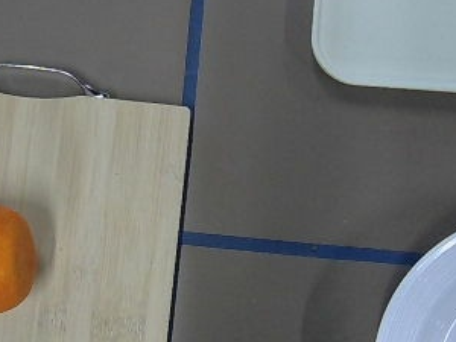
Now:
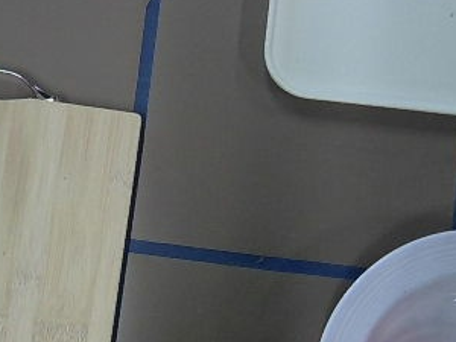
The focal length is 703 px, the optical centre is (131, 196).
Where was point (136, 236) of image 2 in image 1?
[188, 228]
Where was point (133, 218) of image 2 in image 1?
[185, 210]
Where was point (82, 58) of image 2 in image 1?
[130, 54]
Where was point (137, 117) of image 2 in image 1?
[186, 111]
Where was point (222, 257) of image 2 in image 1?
[276, 246]
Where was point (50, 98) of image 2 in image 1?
[100, 94]
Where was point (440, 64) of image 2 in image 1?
out of view
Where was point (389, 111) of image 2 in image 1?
[440, 95]
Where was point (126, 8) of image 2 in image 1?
[172, 2]
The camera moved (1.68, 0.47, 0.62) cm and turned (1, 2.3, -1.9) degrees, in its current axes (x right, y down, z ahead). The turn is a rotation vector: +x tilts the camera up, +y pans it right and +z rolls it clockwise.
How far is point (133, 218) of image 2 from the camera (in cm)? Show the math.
Match in image 1: (185, 210)
Lens distortion: small
Corrected for the turn = (185, 210) rotated by (-1, -2.3, 1.9) degrees = (156, 224)
Shift in x = 156 - 133 = 23 px
Pixels from centre = 156 - 131 = 25 px
Depth = (focal length * move right - pixels from centre * move ahead) / shift = (703 * 1.68 - 25 * 0.62) / 23 = (1181.04 - 15.5) / 23 = 1165.54 / 23 = 50.7 cm
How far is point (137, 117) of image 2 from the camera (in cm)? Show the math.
Match in image 1: (186, 111)
Lens distortion: small
Corrected for the turn = (186, 111) rotated by (-1, -2.3, 1.9) degrees = (160, 125)
Shift in x = 160 - 137 = 23 px
Pixels from centre = 160 - 131 = 29 px
Depth = (focal length * move right - pixels from centre * move ahead) / shift = (703 * 1.68 - 29 * 0.62) / 23 = (1181.04 - 17.98) / 23 = 1163.06 / 23 = 50.6 cm
